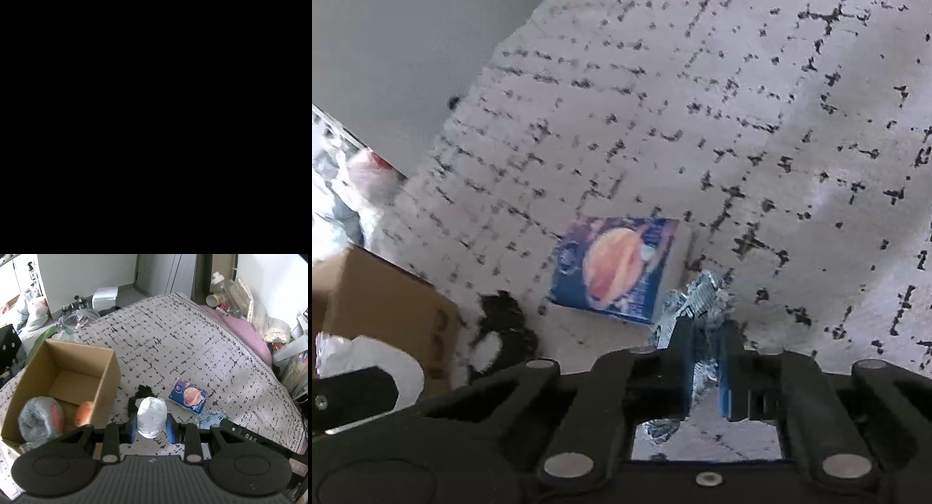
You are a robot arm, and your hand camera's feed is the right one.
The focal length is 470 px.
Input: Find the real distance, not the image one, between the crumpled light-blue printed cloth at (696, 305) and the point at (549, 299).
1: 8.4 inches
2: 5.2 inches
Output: 2
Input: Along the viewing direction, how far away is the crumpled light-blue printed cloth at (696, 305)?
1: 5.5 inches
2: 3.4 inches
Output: 1
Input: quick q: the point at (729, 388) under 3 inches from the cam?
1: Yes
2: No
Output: 2
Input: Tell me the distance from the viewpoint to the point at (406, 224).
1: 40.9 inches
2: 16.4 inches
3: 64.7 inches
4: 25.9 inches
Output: 2
